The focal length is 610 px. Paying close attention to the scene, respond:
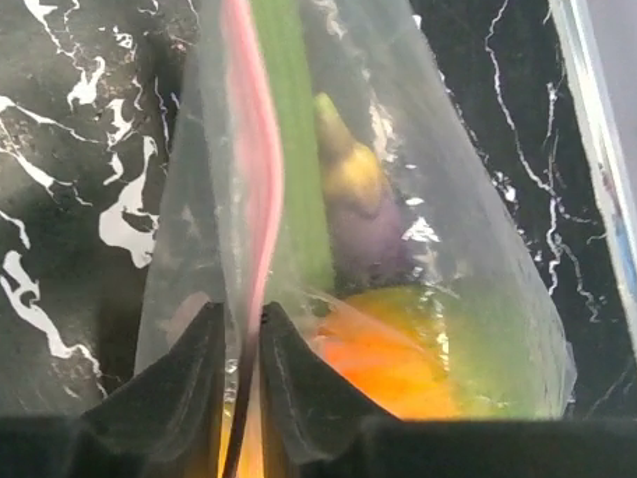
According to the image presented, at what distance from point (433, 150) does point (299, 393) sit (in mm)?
234

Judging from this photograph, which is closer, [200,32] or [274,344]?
[274,344]

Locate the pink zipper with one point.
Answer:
(256, 147)

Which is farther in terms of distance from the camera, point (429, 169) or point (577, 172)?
point (577, 172)

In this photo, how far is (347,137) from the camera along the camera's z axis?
11.30 inches

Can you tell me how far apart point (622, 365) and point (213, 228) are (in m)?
0.275

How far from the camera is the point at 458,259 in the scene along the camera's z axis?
319 millimetres

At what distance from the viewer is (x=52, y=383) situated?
0.254 m

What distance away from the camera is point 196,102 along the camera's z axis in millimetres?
256

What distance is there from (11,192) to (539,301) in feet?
0.911

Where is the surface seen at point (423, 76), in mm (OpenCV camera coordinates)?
(50, -78, 298)

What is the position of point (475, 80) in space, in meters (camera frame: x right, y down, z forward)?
(0.077, -0.079, 0.311)

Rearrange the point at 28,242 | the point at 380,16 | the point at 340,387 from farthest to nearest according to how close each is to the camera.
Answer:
the point at 380,16 → the point at 28,242 → the point at 340,387

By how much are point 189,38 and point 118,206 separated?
0.253 feet

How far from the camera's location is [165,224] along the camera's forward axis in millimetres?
261

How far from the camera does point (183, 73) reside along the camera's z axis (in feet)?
0.826

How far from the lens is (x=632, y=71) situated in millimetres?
353

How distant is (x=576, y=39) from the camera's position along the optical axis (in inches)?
13.06
